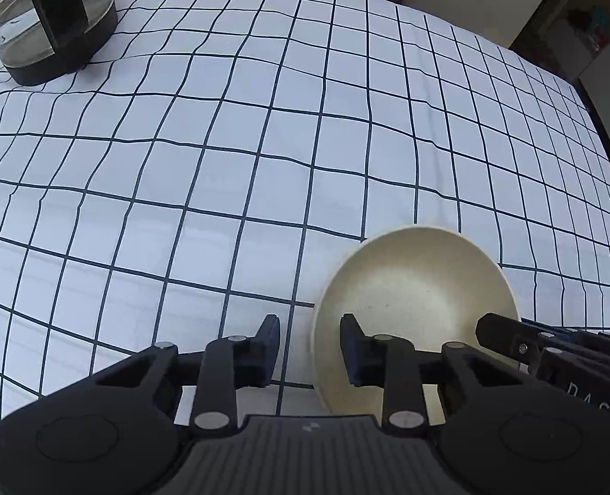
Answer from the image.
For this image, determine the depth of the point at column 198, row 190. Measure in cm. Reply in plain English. I'd estimate 20.5 centimeters.
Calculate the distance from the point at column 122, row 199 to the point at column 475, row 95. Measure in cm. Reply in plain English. I'd say 33.5 centimeters.
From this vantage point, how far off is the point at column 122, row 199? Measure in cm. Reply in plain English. That's 19.5 centimeters.
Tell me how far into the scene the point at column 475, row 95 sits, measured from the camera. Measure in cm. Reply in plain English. 28.4 centimeters from the camera.
